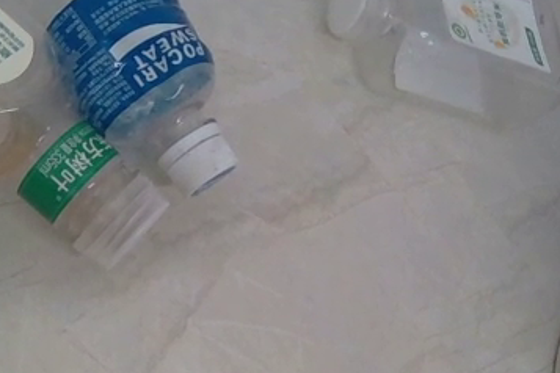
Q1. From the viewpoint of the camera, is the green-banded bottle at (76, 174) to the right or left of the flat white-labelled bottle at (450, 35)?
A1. left

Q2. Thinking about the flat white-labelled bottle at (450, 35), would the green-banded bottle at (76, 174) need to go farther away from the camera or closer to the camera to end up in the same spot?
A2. farther

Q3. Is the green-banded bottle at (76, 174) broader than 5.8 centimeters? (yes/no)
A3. No.

